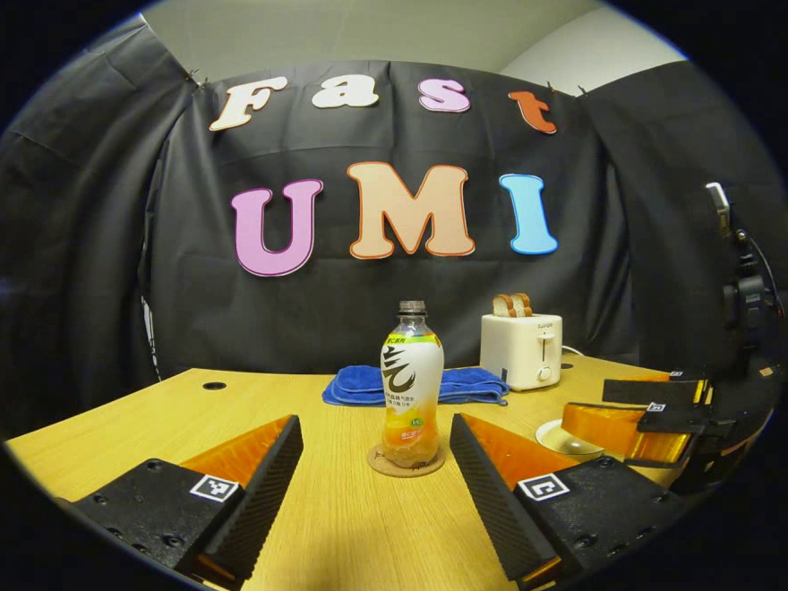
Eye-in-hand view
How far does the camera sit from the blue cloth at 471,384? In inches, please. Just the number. 18.6
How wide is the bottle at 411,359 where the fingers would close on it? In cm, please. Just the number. 5.2
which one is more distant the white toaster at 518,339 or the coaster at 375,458 white toaster
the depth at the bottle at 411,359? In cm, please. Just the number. 24.5
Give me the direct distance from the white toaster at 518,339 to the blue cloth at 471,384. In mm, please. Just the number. 127
